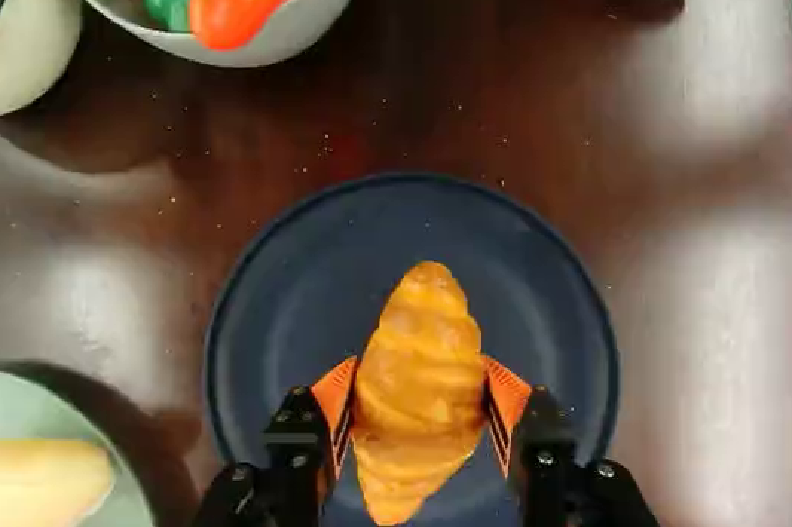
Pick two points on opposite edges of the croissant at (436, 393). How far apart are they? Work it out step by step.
True size ≈ 5.8 cm
Endpoints: (356, 391), (482, 395)
Size in the image = √((482 - 356)² + (395 - 391)²) = 126 px
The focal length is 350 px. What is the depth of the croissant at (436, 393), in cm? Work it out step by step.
Distance from the camera = focal length × true size / size in the image = 350 × 5.8 / 126 = 16.1 cm
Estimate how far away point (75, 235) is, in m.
0.236
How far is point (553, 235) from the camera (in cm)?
20.5
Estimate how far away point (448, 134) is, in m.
0.219
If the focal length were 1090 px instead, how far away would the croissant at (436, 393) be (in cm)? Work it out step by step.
Distance from the camera = focal length × true size / size in the image = 1090 × 5.8 / 126 = 50.2 cm
